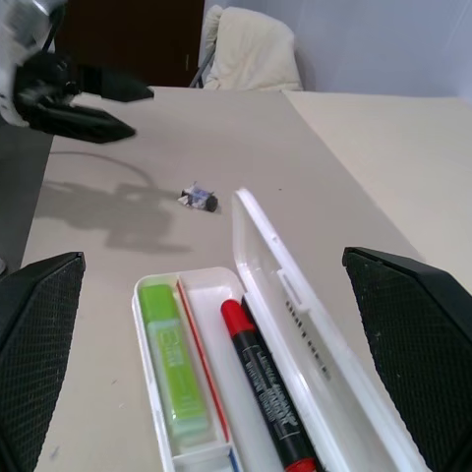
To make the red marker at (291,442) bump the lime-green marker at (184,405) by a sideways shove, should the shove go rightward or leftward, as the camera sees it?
leftward

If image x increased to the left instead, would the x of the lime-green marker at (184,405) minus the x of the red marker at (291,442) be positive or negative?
positive

